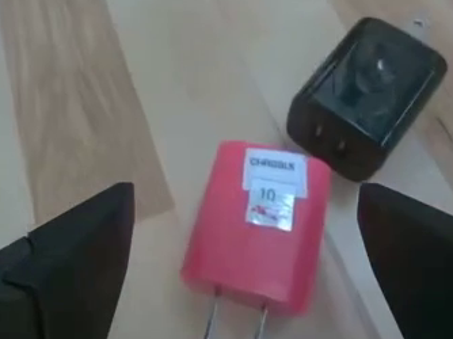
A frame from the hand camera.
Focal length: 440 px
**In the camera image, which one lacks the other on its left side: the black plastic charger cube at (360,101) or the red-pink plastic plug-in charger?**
the red-pink plastic plug-in charger

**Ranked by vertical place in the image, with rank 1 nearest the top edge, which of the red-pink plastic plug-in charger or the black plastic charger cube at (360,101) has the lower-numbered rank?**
the black plastic charger cube

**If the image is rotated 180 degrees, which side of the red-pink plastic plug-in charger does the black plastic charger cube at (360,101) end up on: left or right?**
left

